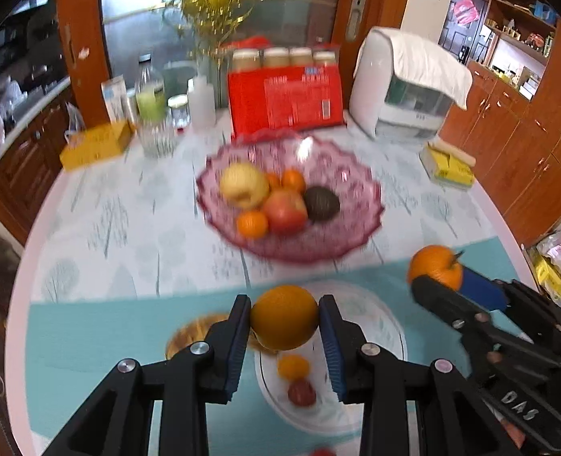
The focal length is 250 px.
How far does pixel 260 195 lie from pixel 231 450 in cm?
33.6

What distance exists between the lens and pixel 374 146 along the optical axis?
571 millimetres

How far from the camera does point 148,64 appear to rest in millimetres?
412

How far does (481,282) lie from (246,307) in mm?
153

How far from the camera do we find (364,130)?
2.016ft

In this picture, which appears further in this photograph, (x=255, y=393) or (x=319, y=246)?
(x=319, y=246)

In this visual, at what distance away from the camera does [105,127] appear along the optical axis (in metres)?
0.48

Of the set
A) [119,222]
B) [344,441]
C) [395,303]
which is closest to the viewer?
[344,441]

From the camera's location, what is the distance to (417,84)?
416 mm

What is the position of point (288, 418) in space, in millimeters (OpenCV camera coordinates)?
(10, 220, 224)

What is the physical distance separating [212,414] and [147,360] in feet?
0.34

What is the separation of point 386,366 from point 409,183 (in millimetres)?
523

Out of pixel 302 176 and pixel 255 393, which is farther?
pixel 302 176

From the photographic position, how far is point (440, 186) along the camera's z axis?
51.1 centimetres

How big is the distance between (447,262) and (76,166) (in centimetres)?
70.7

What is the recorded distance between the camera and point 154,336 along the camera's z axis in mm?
267

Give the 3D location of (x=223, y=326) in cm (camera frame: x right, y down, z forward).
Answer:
(-2.3, 3.9, 9.0)

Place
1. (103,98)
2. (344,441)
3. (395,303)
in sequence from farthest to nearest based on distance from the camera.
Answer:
(103,98) → (395,303) → (344,441)

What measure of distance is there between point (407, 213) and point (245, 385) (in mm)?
410

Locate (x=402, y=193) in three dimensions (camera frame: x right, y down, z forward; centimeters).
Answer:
(25.8, -7.6, 47.3)

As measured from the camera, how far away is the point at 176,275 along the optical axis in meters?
0.32

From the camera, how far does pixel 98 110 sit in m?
0.51

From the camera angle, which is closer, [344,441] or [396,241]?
[344,441]
